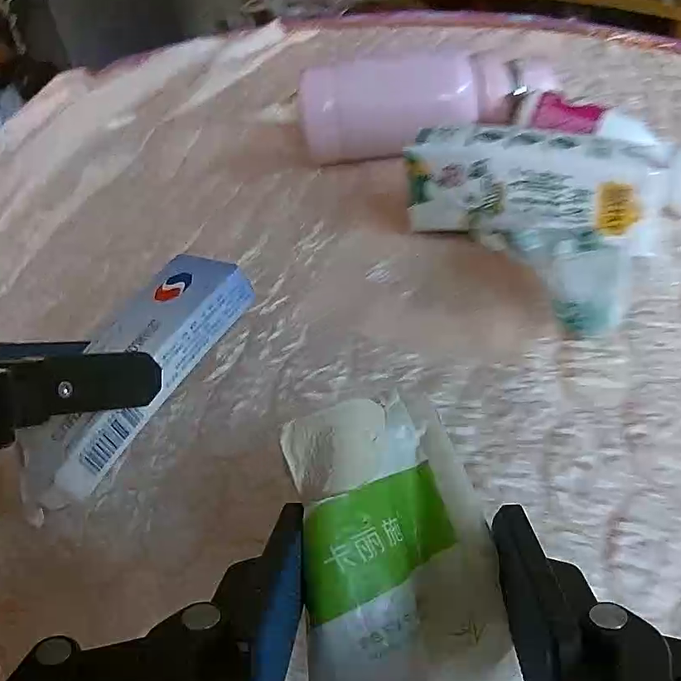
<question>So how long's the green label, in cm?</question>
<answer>3.3 cm</answer>
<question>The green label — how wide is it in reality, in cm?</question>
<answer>2.2 cm</answer>
